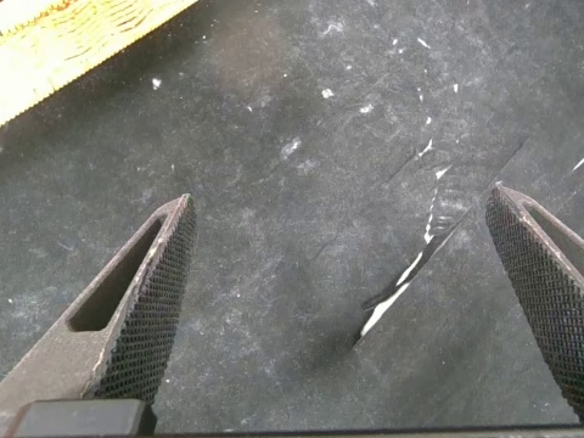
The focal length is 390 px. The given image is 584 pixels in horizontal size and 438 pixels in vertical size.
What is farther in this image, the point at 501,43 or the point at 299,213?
the point at 501,43

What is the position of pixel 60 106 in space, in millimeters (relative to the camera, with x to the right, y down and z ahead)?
(-130, -64, 226)

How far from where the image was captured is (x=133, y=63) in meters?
0.236

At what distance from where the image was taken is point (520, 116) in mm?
296

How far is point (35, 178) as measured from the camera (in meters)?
0.221

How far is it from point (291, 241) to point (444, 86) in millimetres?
162

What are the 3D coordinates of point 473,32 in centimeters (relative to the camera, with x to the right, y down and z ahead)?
(14.0, -14.4, 29.3)

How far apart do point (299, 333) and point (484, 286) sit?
0.459ft

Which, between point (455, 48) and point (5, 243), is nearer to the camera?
point (5, 243)

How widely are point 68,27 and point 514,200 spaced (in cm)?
20.3

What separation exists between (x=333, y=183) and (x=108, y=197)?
0.136 meters

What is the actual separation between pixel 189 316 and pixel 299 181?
0.106 meters

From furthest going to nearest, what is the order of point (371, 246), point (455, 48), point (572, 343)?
1. point (455, 48)
2. point (371, 246)
3. point (572, 343)

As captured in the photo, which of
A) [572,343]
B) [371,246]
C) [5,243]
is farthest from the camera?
[371,246]

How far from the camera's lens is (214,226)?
239mm

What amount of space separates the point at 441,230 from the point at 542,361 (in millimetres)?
130

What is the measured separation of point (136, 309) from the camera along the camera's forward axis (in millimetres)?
83

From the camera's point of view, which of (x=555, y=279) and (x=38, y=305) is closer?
(x=555, y=279)

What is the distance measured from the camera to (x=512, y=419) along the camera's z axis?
10.81 inches

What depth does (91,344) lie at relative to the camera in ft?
0.242

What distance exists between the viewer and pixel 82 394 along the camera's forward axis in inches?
2.57

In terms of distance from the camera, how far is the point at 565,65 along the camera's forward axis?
31.1 cm

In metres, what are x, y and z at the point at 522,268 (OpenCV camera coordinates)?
(0.061, 0.013, 0.100)
